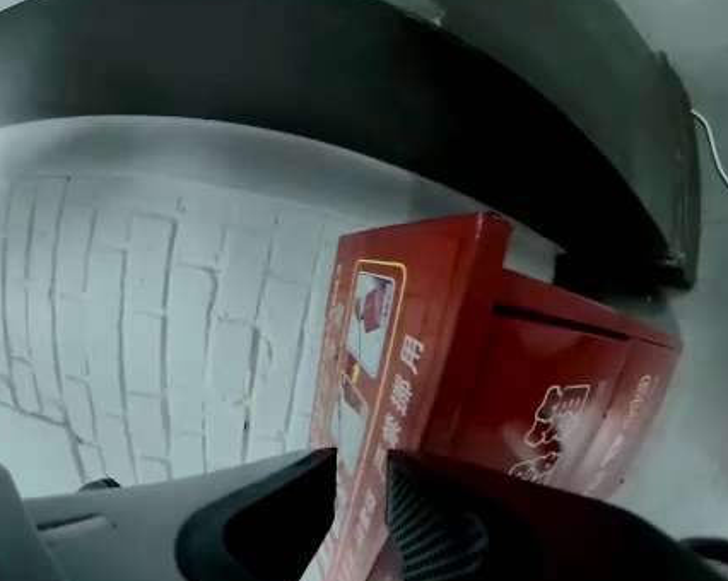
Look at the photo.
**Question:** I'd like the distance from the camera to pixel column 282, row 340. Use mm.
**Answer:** around 329 millimetres

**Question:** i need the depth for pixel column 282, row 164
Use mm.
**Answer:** around 295 millimetres

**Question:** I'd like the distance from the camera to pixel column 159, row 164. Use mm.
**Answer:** around 255 millimetres

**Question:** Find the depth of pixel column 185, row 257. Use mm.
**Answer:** around 281 millimetres

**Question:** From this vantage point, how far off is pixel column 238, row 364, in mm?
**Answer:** around 315 millimetres

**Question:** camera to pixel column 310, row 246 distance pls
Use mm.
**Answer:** around 322 millimetres

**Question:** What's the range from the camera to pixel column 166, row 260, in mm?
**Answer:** around 274 millimetres

